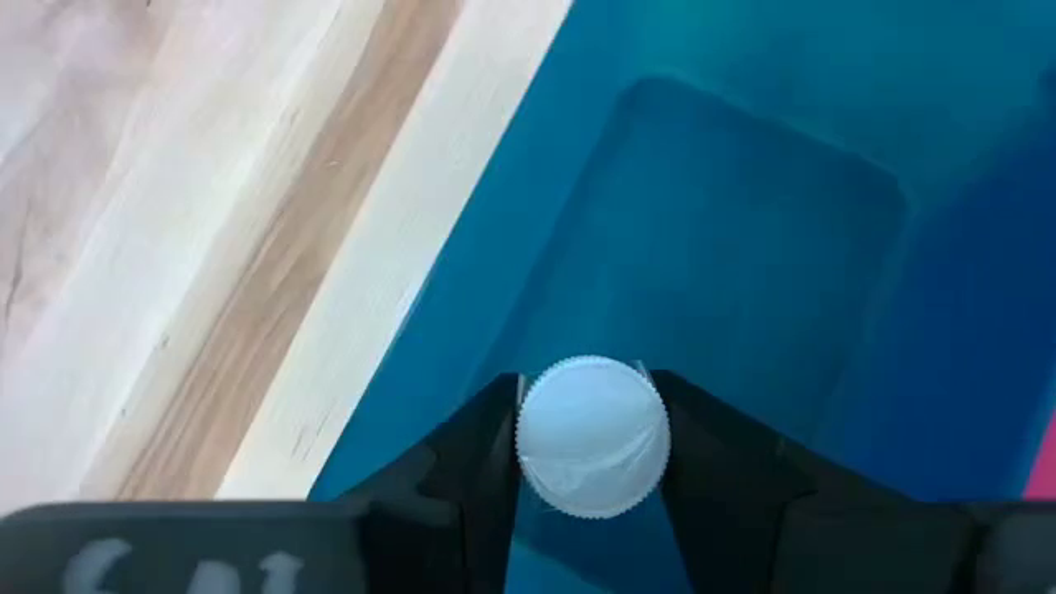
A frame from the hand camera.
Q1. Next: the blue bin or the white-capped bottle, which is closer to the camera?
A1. The white-capped bottle

